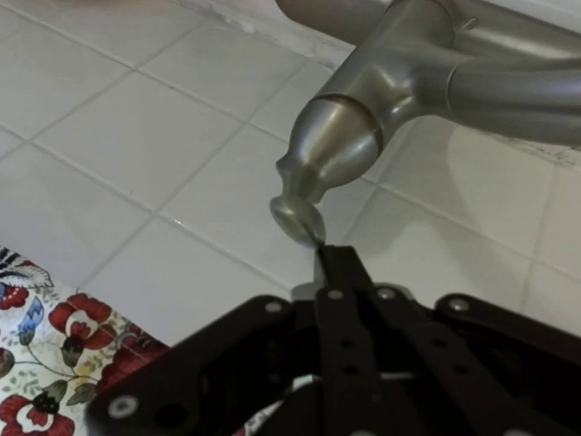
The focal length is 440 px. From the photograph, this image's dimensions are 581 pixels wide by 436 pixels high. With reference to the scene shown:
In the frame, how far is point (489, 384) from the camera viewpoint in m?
0.086

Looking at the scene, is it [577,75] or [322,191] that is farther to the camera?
[322,191]

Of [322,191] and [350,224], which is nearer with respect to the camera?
[322,191]

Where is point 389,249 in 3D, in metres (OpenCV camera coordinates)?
(0.063, 0.020, 0.290)

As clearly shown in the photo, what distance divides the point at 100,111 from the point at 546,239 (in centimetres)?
33.1

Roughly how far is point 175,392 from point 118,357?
0.075m

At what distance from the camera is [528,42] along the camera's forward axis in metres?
0.323

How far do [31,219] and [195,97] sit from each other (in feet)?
0.511

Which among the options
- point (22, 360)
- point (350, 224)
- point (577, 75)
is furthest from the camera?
point (350, 224)

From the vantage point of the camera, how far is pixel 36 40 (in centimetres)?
36.3

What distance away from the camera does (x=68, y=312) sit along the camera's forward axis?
15.1 cm

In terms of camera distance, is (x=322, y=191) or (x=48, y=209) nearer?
(x=322, y=191)

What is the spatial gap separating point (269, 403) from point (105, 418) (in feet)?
0.160

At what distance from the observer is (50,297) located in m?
0.156

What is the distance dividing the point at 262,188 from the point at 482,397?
0.235m

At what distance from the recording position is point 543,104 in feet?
0.582

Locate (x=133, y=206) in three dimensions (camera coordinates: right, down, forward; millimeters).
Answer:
(-101, -8, 278)

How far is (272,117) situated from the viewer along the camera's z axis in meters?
0.350

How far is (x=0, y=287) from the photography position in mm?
158

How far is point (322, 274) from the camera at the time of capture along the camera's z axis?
0.151m

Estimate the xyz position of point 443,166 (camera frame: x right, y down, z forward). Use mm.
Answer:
(115, -39, 345)

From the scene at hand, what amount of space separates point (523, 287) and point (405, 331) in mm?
219

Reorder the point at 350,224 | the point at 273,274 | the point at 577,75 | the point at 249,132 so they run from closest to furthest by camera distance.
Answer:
1. the point at 577,75
2. the point at 273,274
3. the point at 350,224
4. the point at 249,132
